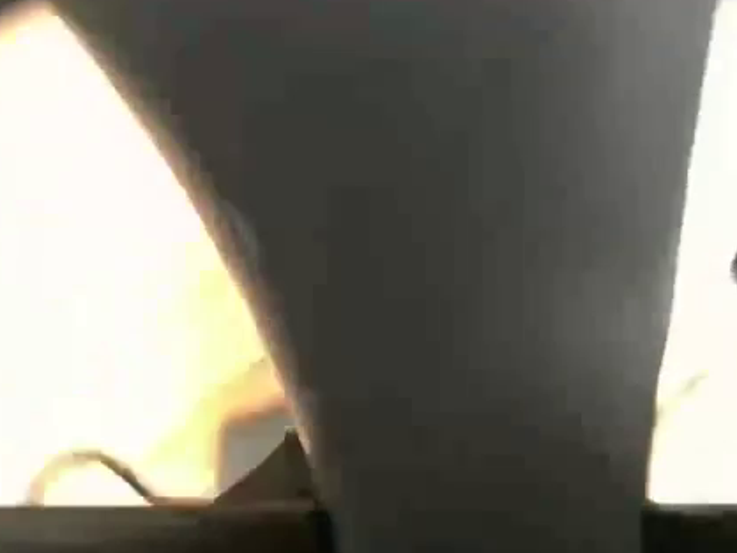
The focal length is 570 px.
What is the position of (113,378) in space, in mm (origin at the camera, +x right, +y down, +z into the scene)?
(-104, 42, 228)

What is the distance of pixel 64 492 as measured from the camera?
0.719 ft

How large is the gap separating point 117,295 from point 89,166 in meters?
0.055

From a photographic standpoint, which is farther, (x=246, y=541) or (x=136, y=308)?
(x=136, y=308)

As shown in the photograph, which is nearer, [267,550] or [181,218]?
[267,550]

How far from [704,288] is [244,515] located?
1.053 feet

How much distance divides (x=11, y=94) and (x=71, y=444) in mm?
145

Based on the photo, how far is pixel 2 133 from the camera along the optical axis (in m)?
0.228

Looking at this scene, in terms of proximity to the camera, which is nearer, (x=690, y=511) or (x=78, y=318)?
(x=690, y=511)

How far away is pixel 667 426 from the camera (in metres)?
0.287

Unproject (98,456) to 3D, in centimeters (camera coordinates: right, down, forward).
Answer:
(-10.9, 7.3, 22.3)

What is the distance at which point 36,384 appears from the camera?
221 millimetres

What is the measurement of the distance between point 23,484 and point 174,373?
0.071 m

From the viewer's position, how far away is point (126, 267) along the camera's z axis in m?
0.234

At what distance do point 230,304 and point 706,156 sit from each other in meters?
0.257

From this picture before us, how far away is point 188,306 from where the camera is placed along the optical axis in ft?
0.784

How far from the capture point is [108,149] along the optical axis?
238 mm

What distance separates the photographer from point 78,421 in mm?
223

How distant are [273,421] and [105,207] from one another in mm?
114

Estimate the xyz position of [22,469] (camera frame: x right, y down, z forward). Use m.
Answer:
(-0.137, 0.076, 0.216)

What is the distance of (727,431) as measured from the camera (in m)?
0.293
